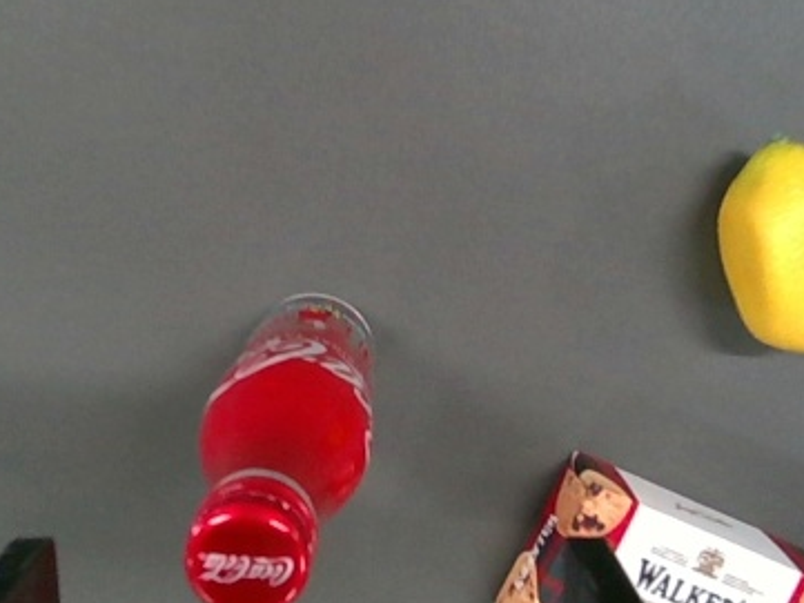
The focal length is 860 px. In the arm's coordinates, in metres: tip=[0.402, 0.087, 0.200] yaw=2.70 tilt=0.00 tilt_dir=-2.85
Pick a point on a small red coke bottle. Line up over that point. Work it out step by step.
Small red coke bottle: at (288, 412)
Spot straight below the gripper: (321, 412)
Gap right in the image ≈ -0.009 m
Gap up in the image ≈ 0.000 m
Image right, in the arm's axes = (cos(yaw), sin(yaw)) = (cos(2.70), sin(2.70)) = (-0.904, 0.427)
Image up, in the arm's axes = (-sin(yaw), cos(yaw)) = (-0.427, -0.904)
Move = gap right × image right + gap up × image up = -0.009 × (-0.904, 0.427) + 0.000 × (-0.427, -0.904) = (0.008, -0.004) m
New position = tip + move = (0.402, 0.087) + (0.008, -0.004) = (0.410, 0.083) m
Distance to move = √(0.008² + (-0.004)²) = 0.009 m
Lined up to begin with (within 0.02 m)? 0.009 < 0.02, so yes
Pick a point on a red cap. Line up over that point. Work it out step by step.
Red cap: at (252, 530)
Spot straight below the gripper: (321, 412)
Gap right in the image ≈ -0.013 m
Gap up in the image ≈ -0.010 m
Image right, in the arm's axes = (cos(yaw), sin(yaw)) = (cos(2.70), sin(2.70)) = (-0.904, 0.427)
Image up, in the arm's axes = (-sin(yaw), cos(yaw)) = (-0.427, -0.904)
Move = gap right × image right + gap up × image up = -0.013 × (-0.904, 0.427) + (-0.010) × (-0.427, -0.904) = (0.016, 0.003) m
New position = tip + move = (0.402, 0.087) + (0.016, 0.003) = (0.418, 0.090) m
Distance to move = √(0.016² + 0.003²) = 0.016 m
Lined up to begin with (within 0.02 m)? 0.016 < 0.02, so yes
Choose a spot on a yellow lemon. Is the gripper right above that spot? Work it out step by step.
Yellow lemon: at (798, 234)
Spot straight below the gripper: (321, 412)
Gap right in the image ≈ 0.173 m
Gap up in the image ≈ 0.039 m
Image right, in the arm's axes = (cos(yaw), sin(yaw)) = (cos(2.70), sin(2.70)) = (-0.904, 0.427)
Image up, in the arm's axes = (-sin(yaw), cos(yaw)) = (-0.427, -0.904)
Move = gap right × image right + gap up × image up = 0.173 × (-0.904, 0.427) + 0.039 × (-0.427, -0.904) = (-0.173, 0.039) m
New position = tip + move = (0.402, 0.087) + (-0.173, 0.039) = (0.229, 0.126) m
Distance to move = √((-0.173)² + 0.039²) = 0.177 m
Lined up (within 0.02 m)? 0.177 ≥ 0.02, so no
